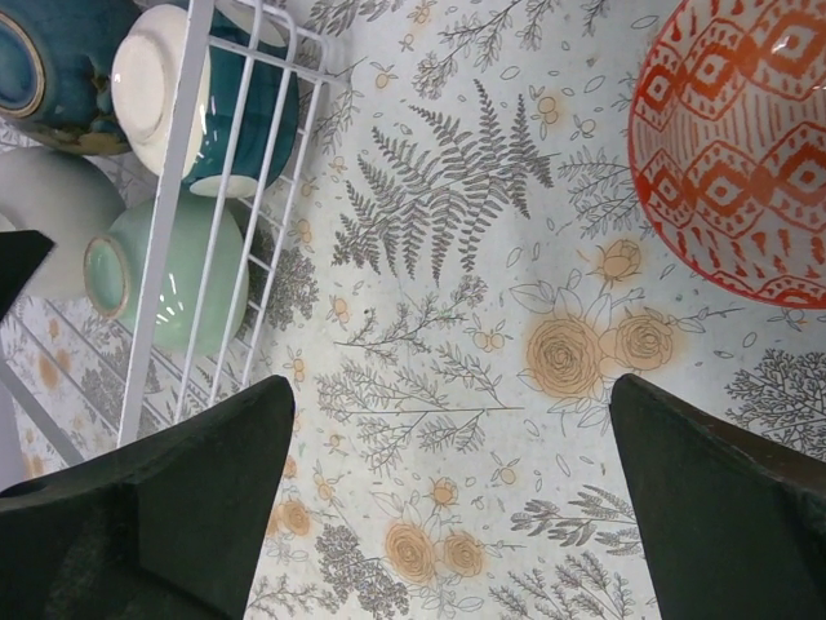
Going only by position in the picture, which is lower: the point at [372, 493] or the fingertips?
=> The point at [372, 493] is lower in the picture.
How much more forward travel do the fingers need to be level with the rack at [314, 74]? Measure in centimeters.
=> About 21.7 cm.
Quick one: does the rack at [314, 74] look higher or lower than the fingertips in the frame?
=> The rack at [314, 74] is higher in the frame.
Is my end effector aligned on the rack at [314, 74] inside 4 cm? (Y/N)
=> N
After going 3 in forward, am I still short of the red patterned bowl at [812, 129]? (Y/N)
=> Y
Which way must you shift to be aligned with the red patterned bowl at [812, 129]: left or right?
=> Easy: right.
